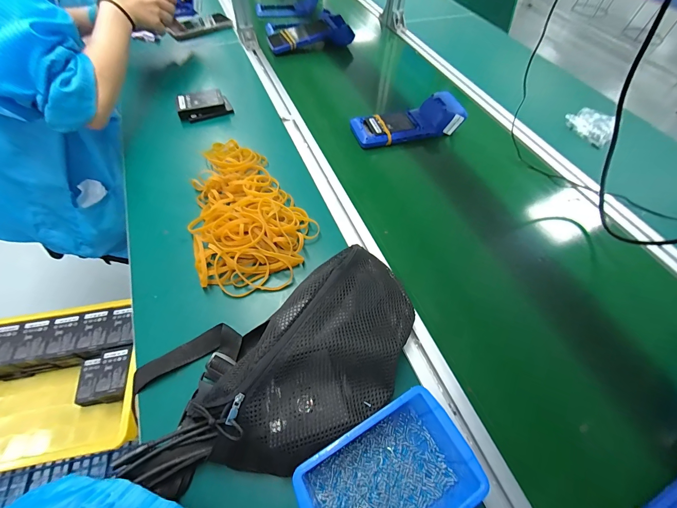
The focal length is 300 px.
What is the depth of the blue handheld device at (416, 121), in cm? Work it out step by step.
Endpoints: (356, 140), (464, 107)
Actual size ≈ 22.5 cm
Size in pixels = sqrt((464 - 356)^2 + (140 - 107)^2) = 113 px
Depth = focal length * actual size / size in pixels = 300 * 22.5 / 113 = 59.7 cm
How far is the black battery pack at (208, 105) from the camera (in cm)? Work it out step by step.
Endpoints: (177, 111), (229, 102)
Actual size ≈ 10.9 cm
Size in pixels = sqrt((229 - 177)^2 + (111 - 102)^2) = 53 px
Depth = focal length * actual size / size in pixels = 300 * 10.9 / 53 = 61.7 cm
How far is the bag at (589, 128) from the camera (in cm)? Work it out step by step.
Endpoints: (565, 116), (612, 132)
Actual size ≈ 10.8 cm
Size in pixels = sqrt((612 - 565)^2 + (132 - 116)^2) = 50 px
Depth = focal length * actual size / size in pixels = 300 * 10.8 / 50 = 64.8 cm
